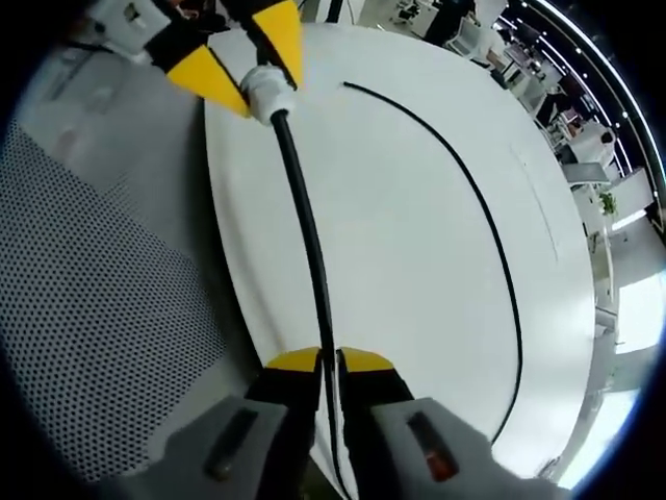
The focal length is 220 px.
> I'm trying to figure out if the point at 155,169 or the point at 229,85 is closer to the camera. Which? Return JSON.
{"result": "point at 229,85"}
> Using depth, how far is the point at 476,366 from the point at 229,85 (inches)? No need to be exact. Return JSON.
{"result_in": 12}
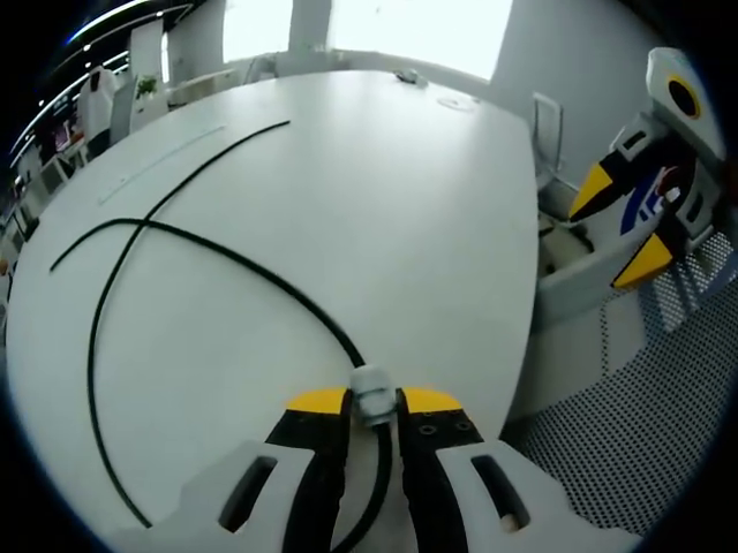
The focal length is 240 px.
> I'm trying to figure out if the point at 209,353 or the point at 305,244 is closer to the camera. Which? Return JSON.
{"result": "point at 209,353"}
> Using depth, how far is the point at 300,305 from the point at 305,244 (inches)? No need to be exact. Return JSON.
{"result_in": 2}
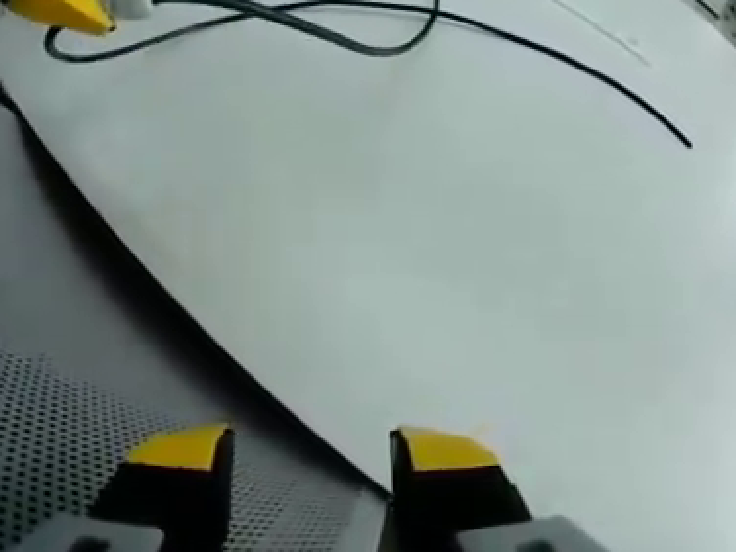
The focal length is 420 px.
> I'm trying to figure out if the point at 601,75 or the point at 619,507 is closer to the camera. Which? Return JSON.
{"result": "point at 619,507"}
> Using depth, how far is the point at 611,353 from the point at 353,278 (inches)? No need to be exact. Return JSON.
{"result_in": 7}
